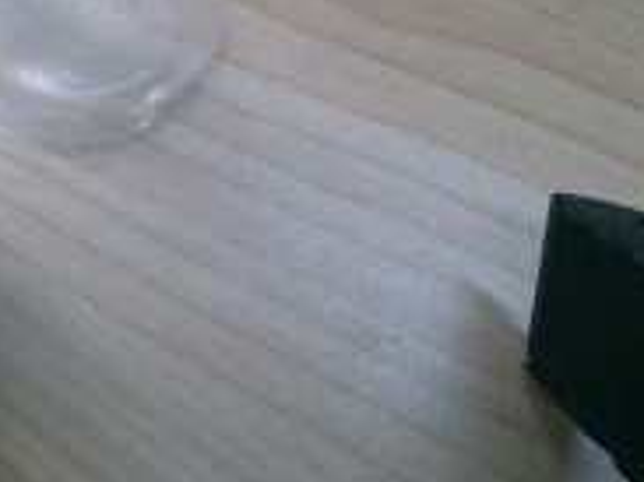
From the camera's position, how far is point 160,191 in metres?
0.111

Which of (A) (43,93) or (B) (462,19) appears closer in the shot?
(A) (43,93)

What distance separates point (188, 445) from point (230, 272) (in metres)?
0.024

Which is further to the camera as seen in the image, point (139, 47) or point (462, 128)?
point (462, 128)

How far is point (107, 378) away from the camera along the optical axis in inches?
3.87

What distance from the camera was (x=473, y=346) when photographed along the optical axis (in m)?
0.110

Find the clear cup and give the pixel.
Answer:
[82,26]

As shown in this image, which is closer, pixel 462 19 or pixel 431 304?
pixel 431 304

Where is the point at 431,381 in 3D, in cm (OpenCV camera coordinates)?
(1.3, 1.8, 10.7)

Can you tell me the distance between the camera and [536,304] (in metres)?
0.097

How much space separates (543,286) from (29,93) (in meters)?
0.070

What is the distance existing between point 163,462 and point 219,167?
0.142 ft

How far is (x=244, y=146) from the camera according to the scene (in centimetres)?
11.7

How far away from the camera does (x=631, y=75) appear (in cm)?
13.5

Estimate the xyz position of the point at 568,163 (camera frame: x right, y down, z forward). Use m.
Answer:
(0.036, -0.012, 0.126)

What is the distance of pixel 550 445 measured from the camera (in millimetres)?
106

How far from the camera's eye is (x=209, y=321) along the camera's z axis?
0.104 metres
